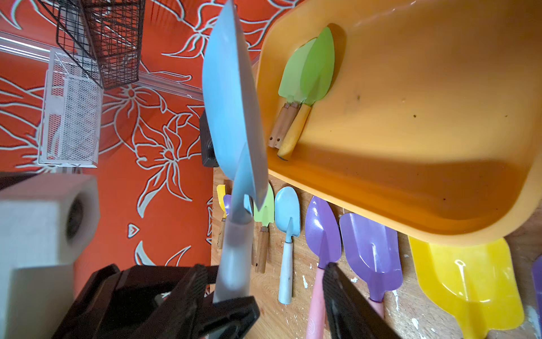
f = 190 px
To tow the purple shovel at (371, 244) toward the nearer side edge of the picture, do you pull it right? yes
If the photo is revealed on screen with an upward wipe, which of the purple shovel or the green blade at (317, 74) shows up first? the purple shovel
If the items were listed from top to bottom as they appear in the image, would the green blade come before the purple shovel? yes
